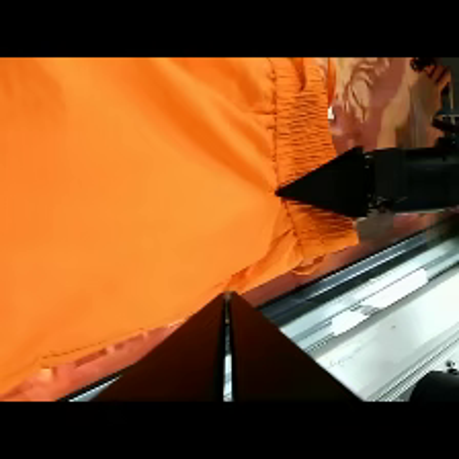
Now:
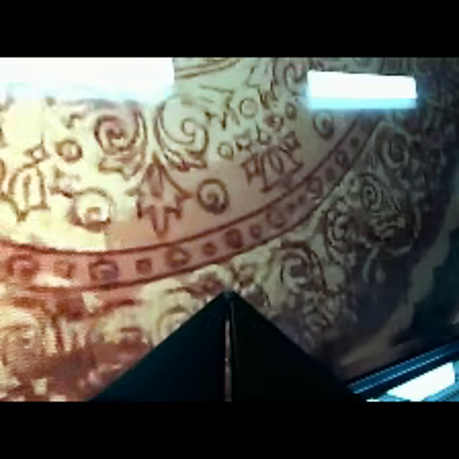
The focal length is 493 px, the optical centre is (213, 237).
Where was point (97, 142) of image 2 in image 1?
out of view
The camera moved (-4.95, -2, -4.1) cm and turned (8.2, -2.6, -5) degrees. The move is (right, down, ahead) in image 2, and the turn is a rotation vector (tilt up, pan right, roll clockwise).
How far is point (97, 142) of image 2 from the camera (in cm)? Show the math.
Match in image 1: out of view, so can't triangulate
Estimated depth ≈ 35.5 cm
